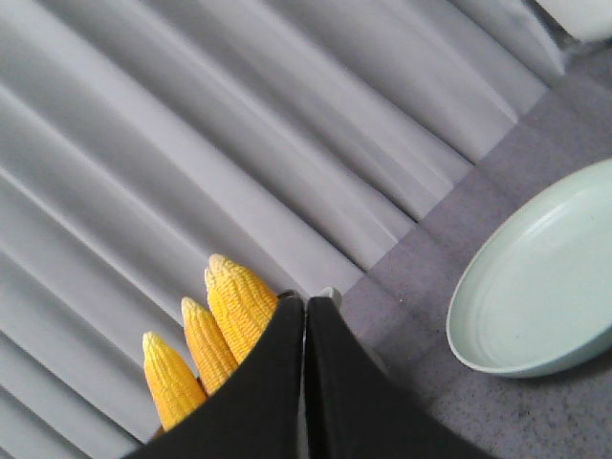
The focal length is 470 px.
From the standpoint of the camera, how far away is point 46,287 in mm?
937

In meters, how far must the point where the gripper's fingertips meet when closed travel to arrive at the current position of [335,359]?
0.036

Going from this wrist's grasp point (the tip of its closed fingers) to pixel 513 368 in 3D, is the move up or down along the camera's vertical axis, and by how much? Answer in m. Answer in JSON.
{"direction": "down", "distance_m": 0.067}

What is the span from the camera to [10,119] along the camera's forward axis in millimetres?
822

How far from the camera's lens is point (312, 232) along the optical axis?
2.638 ft

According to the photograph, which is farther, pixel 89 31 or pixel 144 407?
pixel 144 407

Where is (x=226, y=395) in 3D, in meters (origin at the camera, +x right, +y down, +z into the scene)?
(-0.012, 0.028, 0.073)

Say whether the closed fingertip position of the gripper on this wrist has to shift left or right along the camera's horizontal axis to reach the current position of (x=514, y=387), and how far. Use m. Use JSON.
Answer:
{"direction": "right", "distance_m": 0.144}

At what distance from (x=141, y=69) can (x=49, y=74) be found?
0.162 meters

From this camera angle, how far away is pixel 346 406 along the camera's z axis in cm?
7.0

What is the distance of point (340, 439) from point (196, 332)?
480 mm

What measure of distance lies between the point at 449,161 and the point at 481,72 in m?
0.139

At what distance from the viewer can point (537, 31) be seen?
2.254 feet

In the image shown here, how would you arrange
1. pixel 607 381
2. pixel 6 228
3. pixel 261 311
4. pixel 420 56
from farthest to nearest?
pixel 6 228, pixel 420 56, pixel 261 311, pixel 607 381

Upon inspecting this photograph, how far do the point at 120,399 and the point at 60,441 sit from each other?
8.08 inches

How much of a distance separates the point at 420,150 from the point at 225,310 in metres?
0.422

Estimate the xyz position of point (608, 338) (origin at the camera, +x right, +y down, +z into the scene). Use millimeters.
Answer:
(171, 70, 268)

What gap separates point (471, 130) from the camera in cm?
74.7

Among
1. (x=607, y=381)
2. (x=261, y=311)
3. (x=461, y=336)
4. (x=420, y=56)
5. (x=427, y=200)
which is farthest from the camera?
(x=427, y=200)

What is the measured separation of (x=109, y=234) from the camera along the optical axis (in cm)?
85.9

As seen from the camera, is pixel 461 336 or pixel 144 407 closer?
pixel 461 336

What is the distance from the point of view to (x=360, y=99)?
29.09 inches

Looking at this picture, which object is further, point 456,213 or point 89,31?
point 89,31

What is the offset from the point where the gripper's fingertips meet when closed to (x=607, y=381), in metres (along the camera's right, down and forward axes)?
(0.171, 0.065, 0.149)

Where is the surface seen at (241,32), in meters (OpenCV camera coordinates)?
(-0.101, -0.288, 0.747)

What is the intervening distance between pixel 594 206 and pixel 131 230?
734 millimetres

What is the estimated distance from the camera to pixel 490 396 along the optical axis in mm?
341
